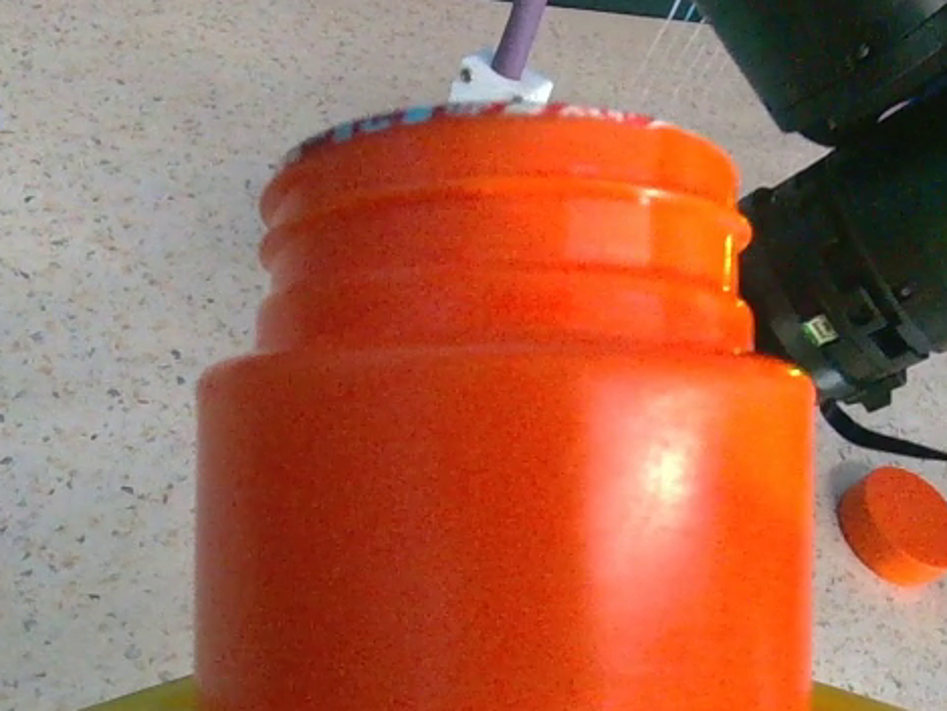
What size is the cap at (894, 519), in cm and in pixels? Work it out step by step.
Real size ~ 5.2 cm
Edges: (862, 476), (939, 579)
Apparent size = sqrt((939 - 862)**2 + (579 - 476)**2) = 129 px
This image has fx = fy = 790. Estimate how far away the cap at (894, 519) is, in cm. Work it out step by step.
Depth = focal length * real size / apparent size = 790 * 5.2 / 129 = 31.8 cm
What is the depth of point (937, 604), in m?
0.335
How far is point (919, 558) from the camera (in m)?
0.324
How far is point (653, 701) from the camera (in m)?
0.049
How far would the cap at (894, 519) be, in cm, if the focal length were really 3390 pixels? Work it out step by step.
Depth = focal length * real size / apparent size = 3390 * 5.2 / 129 = 136.7 cm
